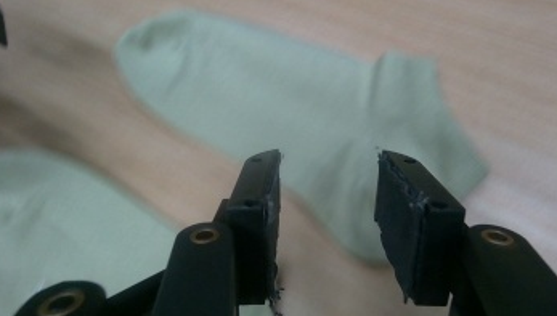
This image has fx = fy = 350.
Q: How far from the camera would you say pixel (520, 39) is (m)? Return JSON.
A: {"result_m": 0.169}
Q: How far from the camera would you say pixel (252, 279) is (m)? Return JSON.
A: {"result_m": 0.077}
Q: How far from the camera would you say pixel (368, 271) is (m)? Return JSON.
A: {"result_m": 0.140}
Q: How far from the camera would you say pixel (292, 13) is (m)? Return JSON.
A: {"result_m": 0.200}
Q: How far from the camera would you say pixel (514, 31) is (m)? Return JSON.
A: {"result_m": 0.172}
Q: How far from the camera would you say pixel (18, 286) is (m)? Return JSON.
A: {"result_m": 0.164}
